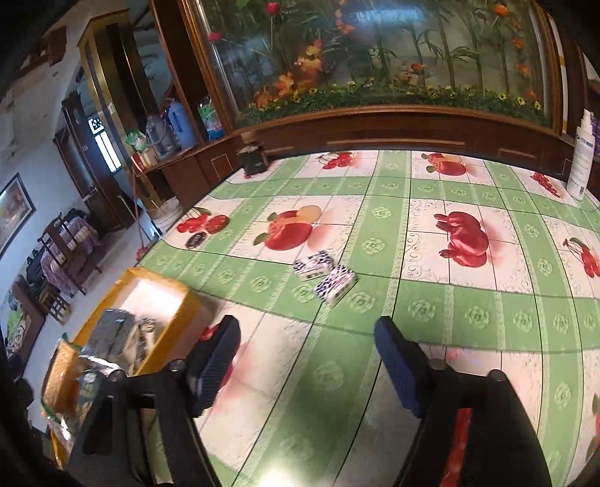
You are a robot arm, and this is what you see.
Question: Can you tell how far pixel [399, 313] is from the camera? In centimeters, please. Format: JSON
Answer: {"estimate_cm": 16.6}

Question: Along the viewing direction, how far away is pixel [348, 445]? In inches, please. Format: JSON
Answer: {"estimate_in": 4.2}

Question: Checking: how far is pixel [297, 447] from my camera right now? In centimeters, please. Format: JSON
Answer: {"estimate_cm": 11.2}

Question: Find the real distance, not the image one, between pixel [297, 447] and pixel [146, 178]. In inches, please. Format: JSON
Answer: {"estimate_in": 83.8}

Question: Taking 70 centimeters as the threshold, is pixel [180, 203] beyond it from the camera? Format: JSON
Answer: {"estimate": true}

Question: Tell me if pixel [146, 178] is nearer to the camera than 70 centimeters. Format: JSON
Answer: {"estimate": false}

